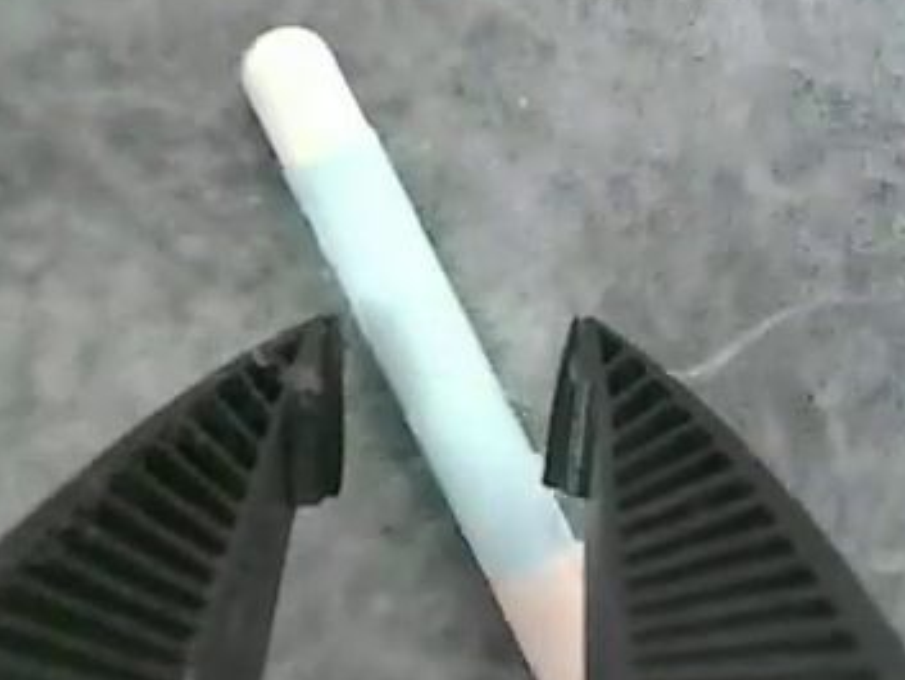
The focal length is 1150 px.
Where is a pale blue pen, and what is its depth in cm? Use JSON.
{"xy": [349, 193], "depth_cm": 14.9}
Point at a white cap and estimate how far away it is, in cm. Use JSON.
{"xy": [298, 91], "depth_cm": 14.9}
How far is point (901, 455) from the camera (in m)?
0.18
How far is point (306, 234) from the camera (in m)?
0.16
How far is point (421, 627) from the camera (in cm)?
15.7
